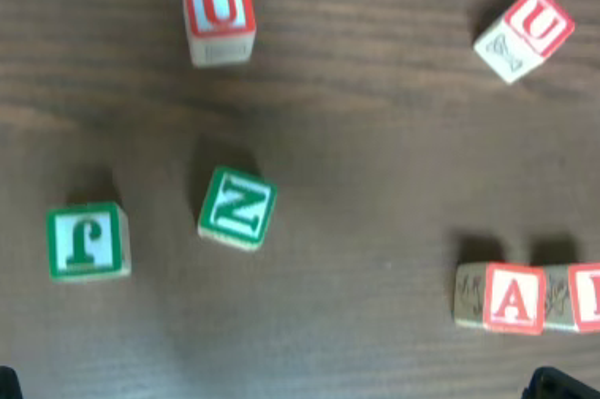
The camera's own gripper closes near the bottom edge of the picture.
Operator: What lateral correction lines the TCP up with the green cube seen at column 238, row 208?
Robot: Left 1.3 cm.
Operator: what sideways move puts the gripper in line with the plain-sided cube seen at column 86, row 228?
Robot: Left 7.6 cm.
Operator: find the forward offset of the plain-sided cube seen at column 86, row 228 from the fingertips along the gripper's axis
Robot: 12.1 cm.
Operator: For this image, determine the depth of the green cube seen at column 238, row 208.
Robot: 22.6 cm.
